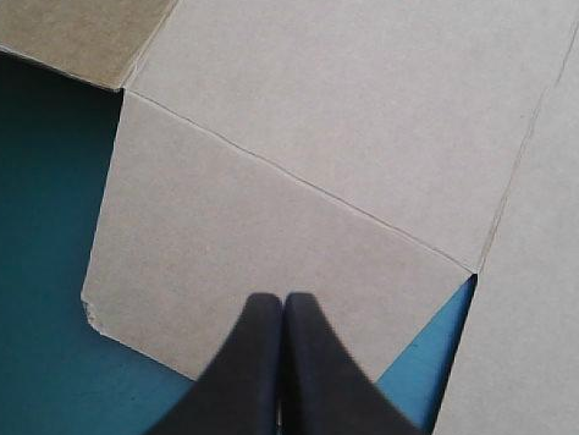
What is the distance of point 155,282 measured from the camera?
0.921ft

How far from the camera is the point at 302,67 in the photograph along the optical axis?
0.31m

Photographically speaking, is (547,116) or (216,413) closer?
(216,413)

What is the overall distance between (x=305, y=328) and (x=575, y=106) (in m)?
0.27

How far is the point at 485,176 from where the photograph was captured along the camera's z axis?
305 mm

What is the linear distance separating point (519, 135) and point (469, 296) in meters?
0.09

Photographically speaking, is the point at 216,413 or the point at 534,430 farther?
the point at 534,430

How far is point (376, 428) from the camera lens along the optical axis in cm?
7.6

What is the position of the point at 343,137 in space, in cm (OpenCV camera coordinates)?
(2.7, -4.0, 30.2)

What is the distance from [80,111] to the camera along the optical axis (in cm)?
29.9

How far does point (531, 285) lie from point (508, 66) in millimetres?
115

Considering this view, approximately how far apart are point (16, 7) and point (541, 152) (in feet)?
0.91

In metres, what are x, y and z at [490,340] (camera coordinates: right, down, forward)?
(0.093, 0.056, 0.287)

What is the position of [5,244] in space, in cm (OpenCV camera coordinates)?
(-13.2, 1.3, 28.1)

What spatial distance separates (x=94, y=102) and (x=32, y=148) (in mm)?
38

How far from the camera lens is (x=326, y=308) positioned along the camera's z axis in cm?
28.4

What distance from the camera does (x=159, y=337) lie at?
276mm

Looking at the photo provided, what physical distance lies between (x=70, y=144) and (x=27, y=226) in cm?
4.4

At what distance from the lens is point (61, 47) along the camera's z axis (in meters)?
0.29

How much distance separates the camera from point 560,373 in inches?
11.30
